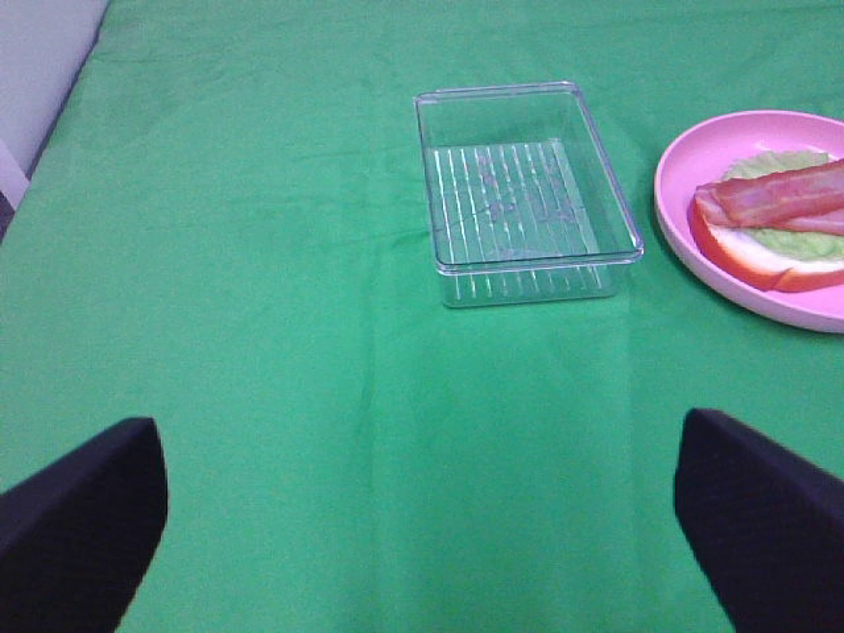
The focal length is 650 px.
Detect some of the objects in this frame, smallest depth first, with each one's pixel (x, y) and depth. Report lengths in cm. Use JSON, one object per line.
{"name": "green lettuce leaf", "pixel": [802, 245], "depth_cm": 44.1}
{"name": "bread slice", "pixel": [737, 252], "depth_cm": 44.3}
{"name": "bacon strip", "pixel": [810, 198], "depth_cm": 44.7}
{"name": "clear plastic container", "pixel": [526, 202], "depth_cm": 50.9}
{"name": "pink plate", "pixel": [704, 152], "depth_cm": 52.2}

